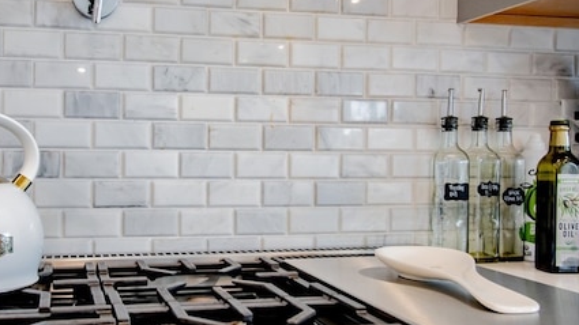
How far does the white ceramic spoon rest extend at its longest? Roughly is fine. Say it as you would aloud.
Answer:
twenty-five centimetres
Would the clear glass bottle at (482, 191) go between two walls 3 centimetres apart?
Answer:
nope
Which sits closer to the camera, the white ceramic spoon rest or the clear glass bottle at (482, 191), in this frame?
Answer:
the white ceramic spoon rest
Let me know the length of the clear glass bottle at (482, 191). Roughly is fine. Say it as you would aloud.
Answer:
thirty-two centimetres
